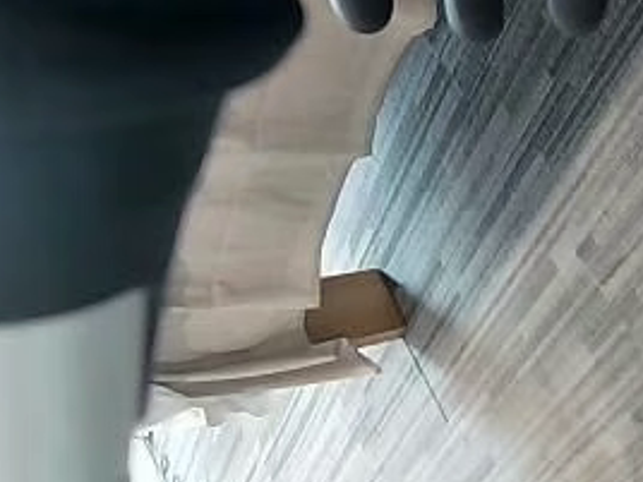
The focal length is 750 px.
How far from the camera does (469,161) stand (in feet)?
3.574

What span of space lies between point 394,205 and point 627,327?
1.701 ft

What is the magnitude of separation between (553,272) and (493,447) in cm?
32.5

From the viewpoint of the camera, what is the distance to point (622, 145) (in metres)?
0.823

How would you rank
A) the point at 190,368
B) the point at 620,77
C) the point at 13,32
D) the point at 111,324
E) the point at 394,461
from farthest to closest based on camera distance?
1. the point at 394,461
2. the point at 190,368
3. the point at 620,77
4. the point at 111,324
5. the point at 13,32

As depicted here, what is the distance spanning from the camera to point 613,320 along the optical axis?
88.8 cm

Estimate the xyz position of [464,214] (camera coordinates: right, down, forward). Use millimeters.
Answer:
(215, -37, 1123)

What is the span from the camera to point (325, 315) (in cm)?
122.9

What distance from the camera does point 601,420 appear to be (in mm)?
936

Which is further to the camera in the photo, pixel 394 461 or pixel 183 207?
pixel 394 461

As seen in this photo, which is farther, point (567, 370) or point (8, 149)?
point (567, 370)

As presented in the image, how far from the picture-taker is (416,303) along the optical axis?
1287 mm

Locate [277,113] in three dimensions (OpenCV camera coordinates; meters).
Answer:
(-0.042, -0.124, 0.750)

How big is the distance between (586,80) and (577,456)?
493mm

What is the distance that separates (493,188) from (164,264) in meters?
1.007

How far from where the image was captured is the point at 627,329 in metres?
0.870

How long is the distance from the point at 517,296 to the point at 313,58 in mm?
504

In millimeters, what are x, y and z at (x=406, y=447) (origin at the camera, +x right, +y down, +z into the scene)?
(158, 365, 1391)

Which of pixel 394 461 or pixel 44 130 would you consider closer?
pixel 44 130

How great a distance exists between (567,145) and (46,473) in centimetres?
89.9

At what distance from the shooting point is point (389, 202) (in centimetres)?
131.6

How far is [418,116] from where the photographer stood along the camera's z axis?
3.918 ft

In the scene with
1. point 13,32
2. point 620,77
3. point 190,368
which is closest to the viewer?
point 13,32
